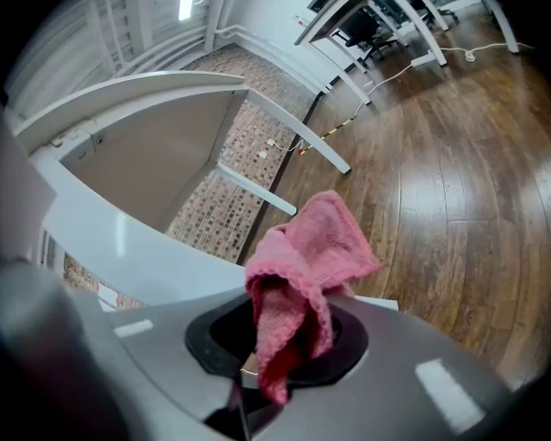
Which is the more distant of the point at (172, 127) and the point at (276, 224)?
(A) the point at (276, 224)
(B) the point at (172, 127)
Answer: (A) the point at (276, 224)
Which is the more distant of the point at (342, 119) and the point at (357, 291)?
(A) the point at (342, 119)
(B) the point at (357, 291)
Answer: (A) the point at (342, 119)
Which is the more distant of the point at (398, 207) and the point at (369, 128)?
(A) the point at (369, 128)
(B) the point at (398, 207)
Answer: (A) the point at (369, 128)
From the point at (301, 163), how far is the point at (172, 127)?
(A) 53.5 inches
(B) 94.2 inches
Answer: (A) 53.5 inches
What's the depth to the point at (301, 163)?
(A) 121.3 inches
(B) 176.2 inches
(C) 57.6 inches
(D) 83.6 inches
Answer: (C) 57.6 inches
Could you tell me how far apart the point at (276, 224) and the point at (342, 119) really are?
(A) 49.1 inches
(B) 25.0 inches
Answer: (A) 49.1 inches
